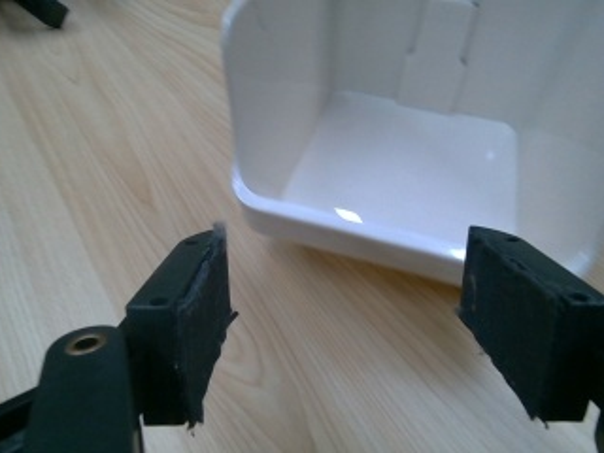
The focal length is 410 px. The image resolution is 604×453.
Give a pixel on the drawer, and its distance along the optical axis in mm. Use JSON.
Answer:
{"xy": [402, 161], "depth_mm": 253}

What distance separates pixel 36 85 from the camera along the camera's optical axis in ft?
0.99

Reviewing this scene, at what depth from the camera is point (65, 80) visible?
30.7 centimetres

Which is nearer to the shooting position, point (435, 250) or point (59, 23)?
point (435, 250)

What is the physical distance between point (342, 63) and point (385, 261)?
16.2 centimetres

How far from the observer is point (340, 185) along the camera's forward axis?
24.0 centimetres

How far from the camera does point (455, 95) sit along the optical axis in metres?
0.27

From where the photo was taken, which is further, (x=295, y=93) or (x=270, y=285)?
(x=295, y=93)

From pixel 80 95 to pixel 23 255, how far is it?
139mm

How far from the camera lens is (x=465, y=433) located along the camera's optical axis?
0.16m

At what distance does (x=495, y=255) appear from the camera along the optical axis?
8.6 centimetres

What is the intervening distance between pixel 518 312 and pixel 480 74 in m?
0.23

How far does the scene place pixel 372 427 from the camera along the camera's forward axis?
162 mm

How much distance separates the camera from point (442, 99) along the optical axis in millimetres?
275

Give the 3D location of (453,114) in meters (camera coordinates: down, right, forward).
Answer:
(-0.077, 0.105, 0.279)

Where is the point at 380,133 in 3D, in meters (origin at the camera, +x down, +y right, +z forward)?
(-0.061, 0.051, 0.267)

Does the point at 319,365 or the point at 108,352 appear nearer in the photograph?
the point at 108,352

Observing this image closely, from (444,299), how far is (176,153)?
0.18 meters
